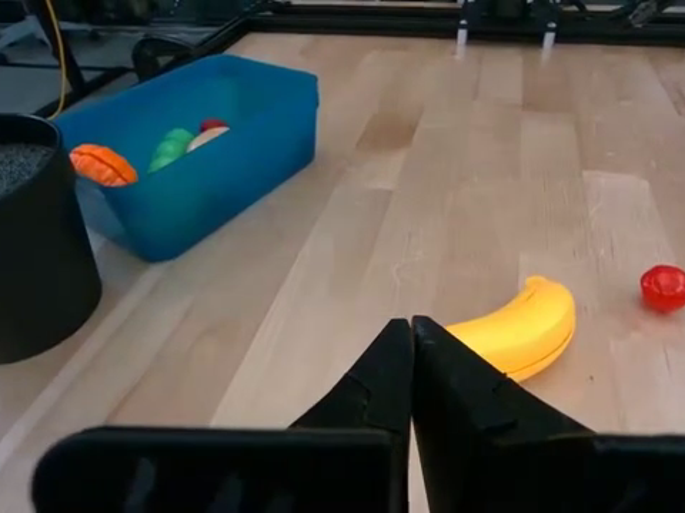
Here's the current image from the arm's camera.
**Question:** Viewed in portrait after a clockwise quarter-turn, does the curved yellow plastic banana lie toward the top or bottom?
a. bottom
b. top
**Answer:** a

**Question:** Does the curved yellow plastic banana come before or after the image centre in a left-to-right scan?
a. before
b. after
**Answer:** b

